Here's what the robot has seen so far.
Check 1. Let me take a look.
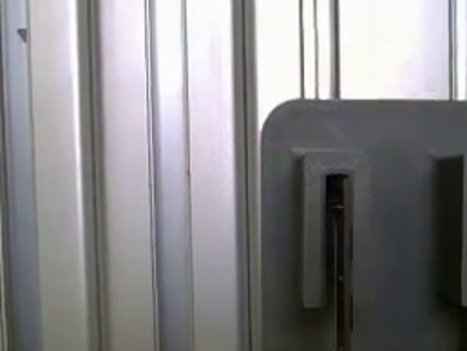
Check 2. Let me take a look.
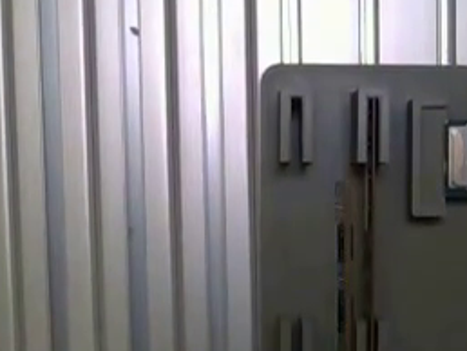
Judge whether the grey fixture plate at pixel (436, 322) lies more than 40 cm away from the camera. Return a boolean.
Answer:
False
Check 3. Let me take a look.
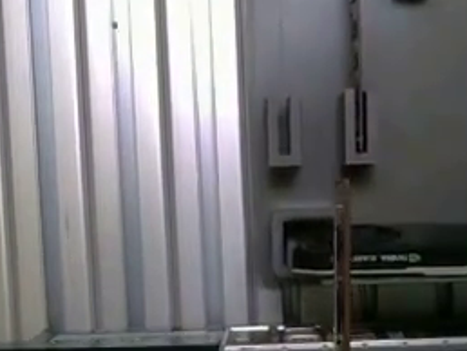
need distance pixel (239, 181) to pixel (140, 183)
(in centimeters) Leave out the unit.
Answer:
4.9
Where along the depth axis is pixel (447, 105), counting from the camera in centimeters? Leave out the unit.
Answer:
35.0
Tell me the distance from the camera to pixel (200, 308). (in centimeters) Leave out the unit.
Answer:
35.9
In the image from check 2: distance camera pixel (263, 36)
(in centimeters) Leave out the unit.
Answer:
36.3
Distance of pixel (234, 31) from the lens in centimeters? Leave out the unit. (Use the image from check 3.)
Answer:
36.3
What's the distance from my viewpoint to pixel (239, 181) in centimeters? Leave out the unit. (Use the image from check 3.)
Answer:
36.0
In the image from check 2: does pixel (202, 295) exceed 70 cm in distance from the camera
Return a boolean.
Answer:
False
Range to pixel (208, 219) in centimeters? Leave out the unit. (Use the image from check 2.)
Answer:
36.1
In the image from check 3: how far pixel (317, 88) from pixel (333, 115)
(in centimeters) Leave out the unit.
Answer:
1.5
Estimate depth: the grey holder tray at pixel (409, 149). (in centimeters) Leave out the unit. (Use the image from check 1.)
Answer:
17.5
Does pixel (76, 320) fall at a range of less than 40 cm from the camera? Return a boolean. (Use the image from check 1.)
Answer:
True
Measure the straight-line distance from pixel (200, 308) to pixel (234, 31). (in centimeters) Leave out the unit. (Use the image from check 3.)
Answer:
13.9
